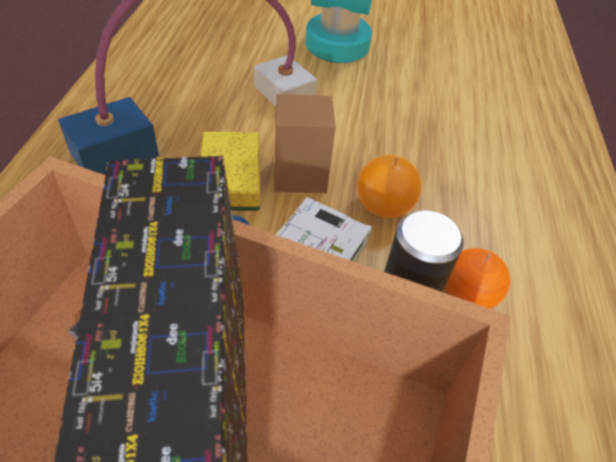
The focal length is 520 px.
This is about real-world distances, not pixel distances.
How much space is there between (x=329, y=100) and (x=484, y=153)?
24.2 centimetres

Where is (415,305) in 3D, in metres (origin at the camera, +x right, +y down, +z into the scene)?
(0.080, 0.056, 0.385)

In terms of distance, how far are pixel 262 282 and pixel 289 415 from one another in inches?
4.46

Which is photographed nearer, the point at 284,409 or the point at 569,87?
the point at 284,409

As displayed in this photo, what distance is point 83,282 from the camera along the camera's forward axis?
50.6cm

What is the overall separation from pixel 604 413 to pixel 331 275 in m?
0.282

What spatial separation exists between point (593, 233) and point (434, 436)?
330 mm

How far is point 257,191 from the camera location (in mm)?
567

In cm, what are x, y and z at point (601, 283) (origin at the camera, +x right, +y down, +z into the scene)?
(31.4, 5.6, 55.3)

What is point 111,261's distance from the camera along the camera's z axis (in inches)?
9.62

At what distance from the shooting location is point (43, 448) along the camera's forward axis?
0.404 metres

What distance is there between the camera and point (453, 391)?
421mm

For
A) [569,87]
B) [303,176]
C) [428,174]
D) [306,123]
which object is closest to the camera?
[306,123]

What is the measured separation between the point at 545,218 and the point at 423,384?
10.95 inches

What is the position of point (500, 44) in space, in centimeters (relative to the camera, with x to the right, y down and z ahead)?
(32.8, -31.7, 88.0)

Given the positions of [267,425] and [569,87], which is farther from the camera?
[569,87]

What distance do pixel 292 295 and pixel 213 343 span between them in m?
0.217

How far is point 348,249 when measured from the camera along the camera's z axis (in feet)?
1.720

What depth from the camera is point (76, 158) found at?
599 mm

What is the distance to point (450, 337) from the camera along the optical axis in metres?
0.396

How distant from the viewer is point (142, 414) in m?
0.203

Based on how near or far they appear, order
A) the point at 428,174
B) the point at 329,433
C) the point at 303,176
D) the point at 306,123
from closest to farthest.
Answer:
the point at 329,433, the point at 306,123, the point at 303,176, the point at 428,174
